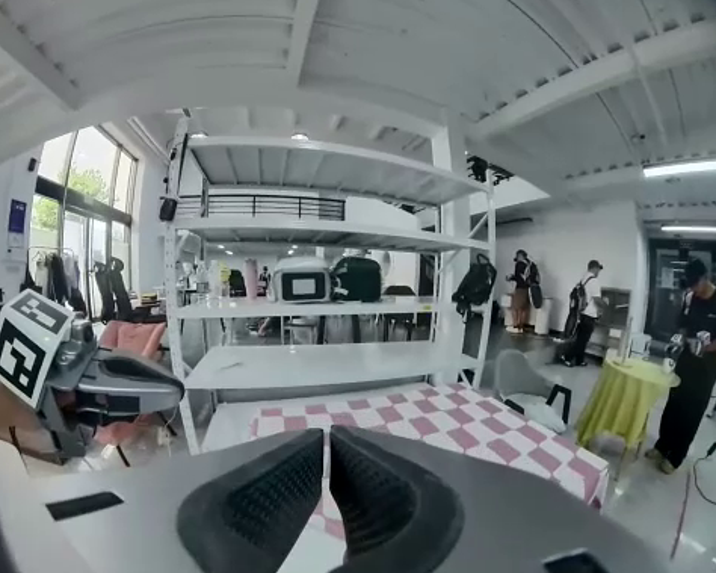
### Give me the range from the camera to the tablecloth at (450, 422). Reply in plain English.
That's 0.59 metres.

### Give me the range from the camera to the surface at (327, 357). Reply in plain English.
That's 1.48 metres.

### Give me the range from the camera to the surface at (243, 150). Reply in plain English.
That's 1.05 metres.

